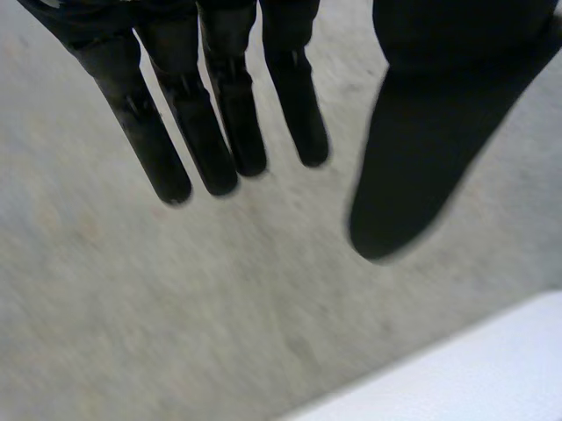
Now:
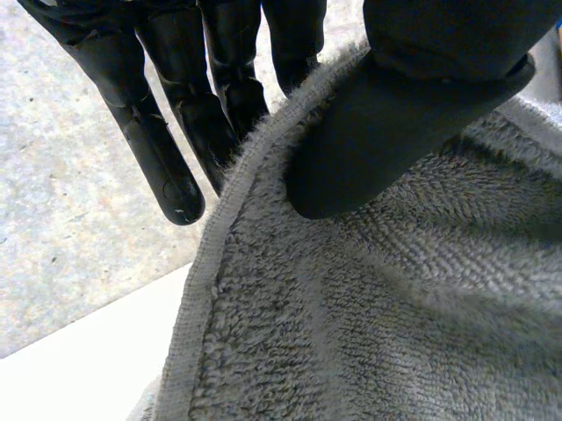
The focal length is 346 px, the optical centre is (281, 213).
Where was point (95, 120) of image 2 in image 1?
[217, 277]
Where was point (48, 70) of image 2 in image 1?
[189, 237]
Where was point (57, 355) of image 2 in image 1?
out of view
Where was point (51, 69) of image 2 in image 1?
[191, 236]
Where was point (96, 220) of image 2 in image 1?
[204, 369]
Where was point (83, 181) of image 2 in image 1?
[199, 332]
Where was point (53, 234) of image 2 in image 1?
[167, 380]
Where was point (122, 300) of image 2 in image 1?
out of view
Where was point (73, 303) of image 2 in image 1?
out of view
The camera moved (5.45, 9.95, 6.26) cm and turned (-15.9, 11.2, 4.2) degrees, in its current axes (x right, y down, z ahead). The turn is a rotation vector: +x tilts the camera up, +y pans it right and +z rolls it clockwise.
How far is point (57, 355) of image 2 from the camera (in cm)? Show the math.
In image 1: out of view, so can't triangulate
Depth ≈ 43.5 cm
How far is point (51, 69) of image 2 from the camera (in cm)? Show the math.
In image 1: (191, 236)
Lens distortion: small
With the camera's turn undone = (191, 236) rotated by (15.9, -11.2, -4.2) degrees = (110, 147)
Shift in y = 147 - 69 = 78 px
Pixels from centre = 147 - 213 = -66 px
Depth = (focal length · move down - pixels from centre · move ahead) / shift = (346 · 9.95 - (-66) · 6.26) / 78 = (3442.7 - (-413.16)) / 78 = 3855.86 / 78 = 49.4 cm
